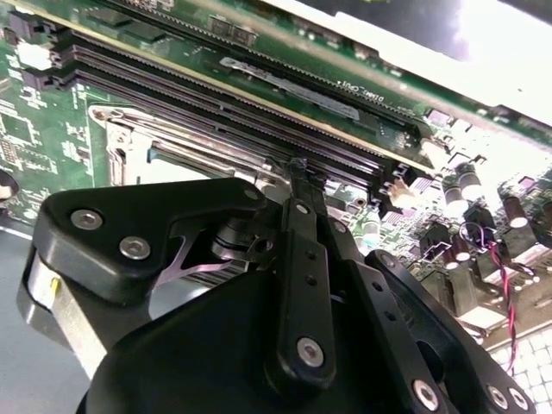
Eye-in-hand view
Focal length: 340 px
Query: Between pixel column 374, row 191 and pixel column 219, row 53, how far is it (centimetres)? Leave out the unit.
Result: 8.1
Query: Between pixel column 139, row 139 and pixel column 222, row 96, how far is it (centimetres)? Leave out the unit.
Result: 4.5
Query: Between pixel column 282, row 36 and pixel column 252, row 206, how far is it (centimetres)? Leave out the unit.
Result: 5.9
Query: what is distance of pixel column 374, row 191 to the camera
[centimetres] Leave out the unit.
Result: 14.3
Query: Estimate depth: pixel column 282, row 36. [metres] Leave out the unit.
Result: 0.116
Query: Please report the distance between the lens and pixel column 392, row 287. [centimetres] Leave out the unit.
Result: 11.0
